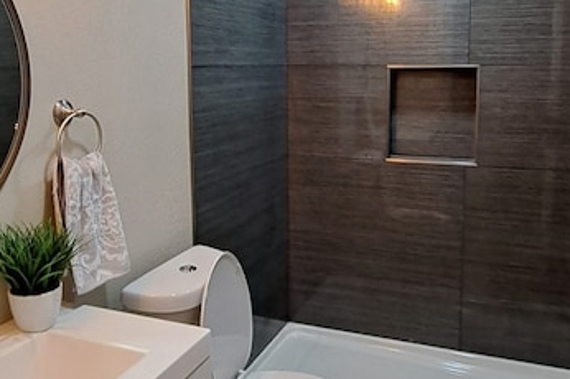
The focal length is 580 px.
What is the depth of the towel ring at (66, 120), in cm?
147.9
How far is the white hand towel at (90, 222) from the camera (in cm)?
148.5
